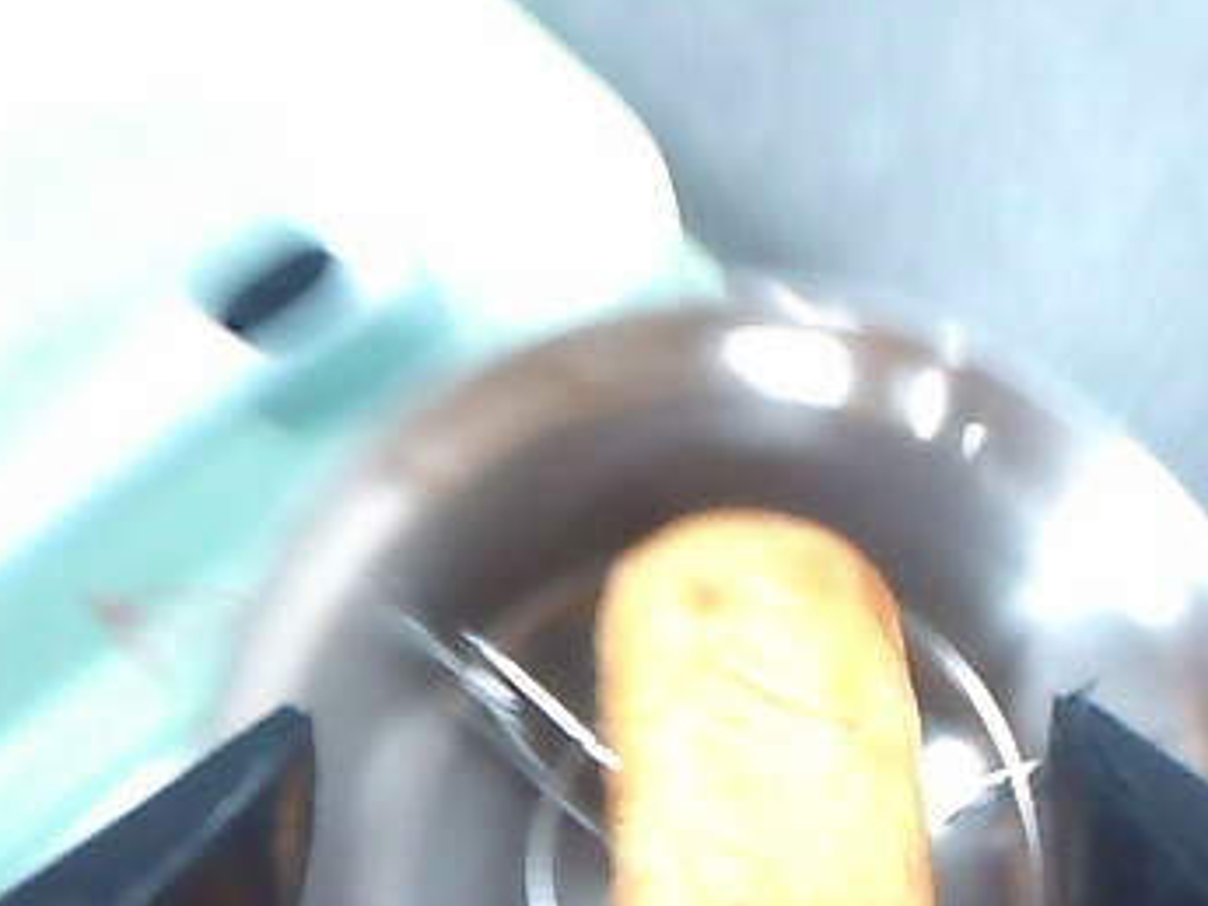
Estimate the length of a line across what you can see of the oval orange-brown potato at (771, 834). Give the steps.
True size ≈ 4.6 cm
Opposite edges: (610, 846), (928, 824)
Apparent size = sqrt((928 - 610)^2 + (846 - 824)^2) = 319 px
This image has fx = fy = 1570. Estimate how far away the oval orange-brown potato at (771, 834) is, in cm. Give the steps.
Depth = focal length * true size / apparent size = 1570 * 4.6 / 319 = 22.6 cm
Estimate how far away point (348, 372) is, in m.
0.275
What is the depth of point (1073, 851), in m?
0.112
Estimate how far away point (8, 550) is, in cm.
24.0
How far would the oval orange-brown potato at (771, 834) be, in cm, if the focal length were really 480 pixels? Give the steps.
Depth = focal length * true size / apparent size = 480 * 4.6 / 319 = 6.9 cm
